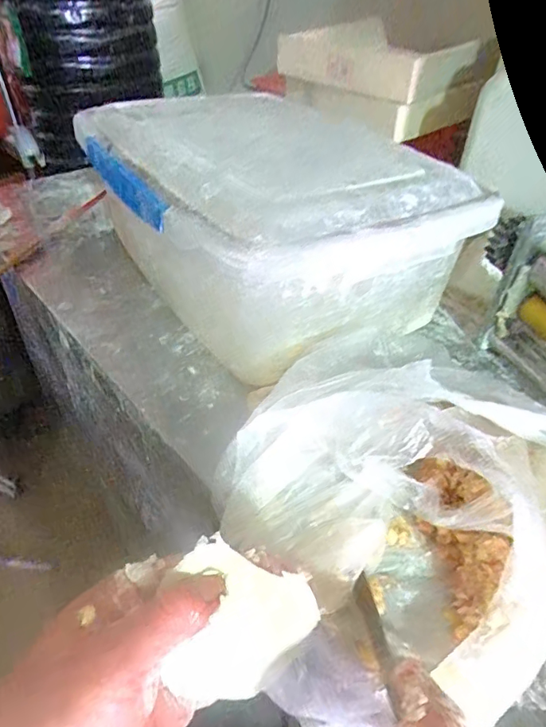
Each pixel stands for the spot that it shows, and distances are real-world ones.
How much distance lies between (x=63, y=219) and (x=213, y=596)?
574 mm

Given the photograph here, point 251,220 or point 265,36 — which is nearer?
point 251,220

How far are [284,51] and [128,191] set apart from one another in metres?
0.411

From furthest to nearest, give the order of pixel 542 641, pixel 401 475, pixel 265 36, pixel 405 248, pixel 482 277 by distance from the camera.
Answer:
pixel 265 36 → pixel 482 277 → pixel 405 248 → pixel 401 475 → pixel 542 641

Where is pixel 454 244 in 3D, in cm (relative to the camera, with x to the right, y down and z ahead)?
(14.7, -9.6, 39.2)

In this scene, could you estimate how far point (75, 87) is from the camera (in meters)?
0.839

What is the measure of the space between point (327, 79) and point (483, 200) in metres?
0.303

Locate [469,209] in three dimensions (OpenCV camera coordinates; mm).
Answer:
(162, -127, 399)

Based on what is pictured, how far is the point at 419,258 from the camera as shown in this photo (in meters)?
0.380

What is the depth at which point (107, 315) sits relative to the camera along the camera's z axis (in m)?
0.494

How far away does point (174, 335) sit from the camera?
478mm

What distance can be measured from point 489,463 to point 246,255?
191 millimetres

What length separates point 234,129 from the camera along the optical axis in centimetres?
48.2

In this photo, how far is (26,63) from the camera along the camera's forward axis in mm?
798

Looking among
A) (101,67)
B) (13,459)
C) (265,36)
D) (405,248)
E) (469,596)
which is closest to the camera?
(469,596)

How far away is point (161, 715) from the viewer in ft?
0.736

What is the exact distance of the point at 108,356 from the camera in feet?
1.467

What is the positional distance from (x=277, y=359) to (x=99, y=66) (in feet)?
2.299

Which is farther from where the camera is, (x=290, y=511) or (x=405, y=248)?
(x=405, y=248)

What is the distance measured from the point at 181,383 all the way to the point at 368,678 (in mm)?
262

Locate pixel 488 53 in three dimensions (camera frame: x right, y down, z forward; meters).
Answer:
(0.269, -0.388, 0.605)

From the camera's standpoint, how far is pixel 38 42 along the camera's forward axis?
749 mm

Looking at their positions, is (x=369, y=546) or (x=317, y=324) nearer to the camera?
(x=369, y=546)
